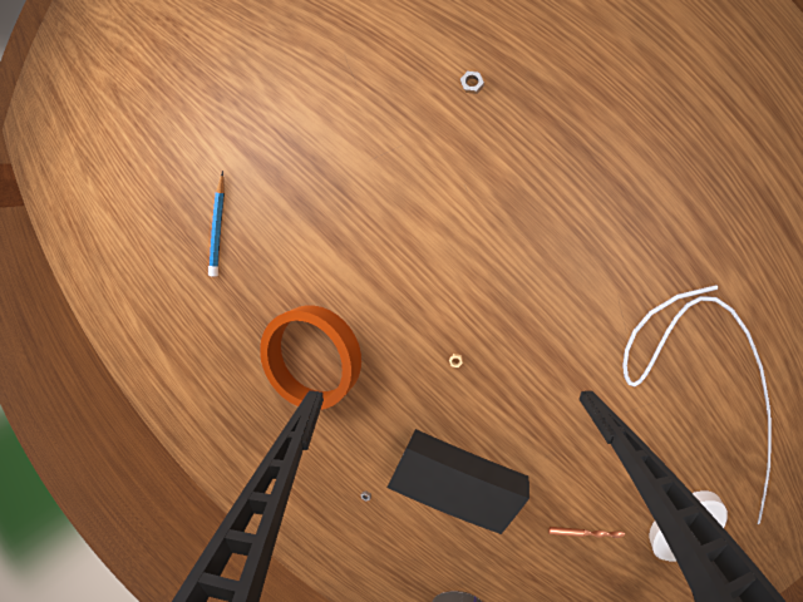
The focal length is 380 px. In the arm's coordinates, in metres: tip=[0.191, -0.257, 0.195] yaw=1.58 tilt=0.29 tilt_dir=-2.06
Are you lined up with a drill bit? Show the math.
Drill bit: at (584, 532)
Going straight down, the gripper lands at: (481, 313)
Gap right in the image ≈ 0.130 m
Gap up in the image ≈ -0.217 m
Image right, in the arm's axes = (cos(yaw), sin(yaw)) = (cos(1.58), sin(1.58)) = (-0.009, 1.000)
Image up, in the arm's axes = (-sin(yaw), cos(yaw)) = (-1.000, -0.009)
Move = gap right * image right + gap up * image up = 0.130 * (-0.009, 1.000) + (-0.217) * (-1.000, -0.009) = (0.216, 0.132) m
Goal = tip + move = (0.191, -0.257) + (0.216, 0.132) = (0.407, -0.125) m
Length of the move = sqrt(0.216^2 + 0.132^2) = 0.253 m
Lined up (within 0.02 m)? 0.253 >= 0.02, so no
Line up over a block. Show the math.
Block: at (459, 483)
Going straight down, the gripper lands at: (481, 313)
Gap right in the image ≈ -0.003 m
Gap up in the image ≈ -0.142 m
Image right, in the arm's axes = (cos(yaw), sin(yaw)) = (cos(1.58), sin(1.58)) = (-0.009, 1.000)
Image up, in the arm's axes = (-sin(yaw), cos(yaw)) = (-1.000, -0.009)
Move = gap right * image right + gap up * image up = -0.003 * (-0.009, 1.000) + (-0.142) * (-1.000, -0.009) = (0.142, -0.002) m
Goal = tip + move = (0.191, -0.257) + (0.142, -0.002) = (0.333, -0.259) m
Length of the move = sqrt(0.142^2 + (-0.002)^2) = 0.142 m
Lined up before the move (within 0.02 m)? 0.142 >= 0.02, so no
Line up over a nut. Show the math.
Nut: at (454, 364)
Going straight down, the gripper lands at: (481, 313)
Gap right in the image ≈ -0.019 m
Gap up in the image ≈ -0.044 m
Image right, in the arm's axes = (cos(yaw), sin(yaw)) = (cos(1.58), sin(1.58)) = (-0.009, 1.000)
Image up, in the arm's axes = (-sin(yaw), cos(yaw)) = (-1.000, -0.009)
Move = gap right * image right + gap up * image up = -0.019 * (-0.009, 1.000) + (-0.044) * (-1.000, -0.009) = (0.044, -0.019) m
Goal = tip + move = (0.191, -0.257) + (0.044, -0.019) = (0.235, -0.276) m
Length of the move = sqrt(0.044^2 + (-0.019)^2) = 0.048 m
Lined up before the move (within 0.02 m)? 0.048 >= 0.02, so no
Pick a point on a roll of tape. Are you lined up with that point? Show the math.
Roll of tape: at (279, 365)
Going straight down, the gripper lands at: (481, 313)
Gap right in the image ≈ -0.184 m
Gap up in the image ≈ -0.064 m
Image right, in the arm's axes = (cos(yaw), sin(yaw)) = (cos(1.58), sin(1.58)) = (-0.009, 1.000)
Image up, in the arm's axes = (-sin(yaw), cos(yaw)) = (-1.000, -0.009)
Move = gap right * image right + gap up * image up = -0.184 * (-0.009, 1.000) + (-0.064) * (-1.000, -0.009) = (0.066, -0.183) m
Goal = tip + move = (0.191, -0.257) + (0.066, -0.183) = (0.257, -0.440) m
Length of the move = sqrt(0.066^2 + (-0.183)^2) = 0.195 m
Lined up (within 0.02 m)? 0.195 >= 0.02, so no
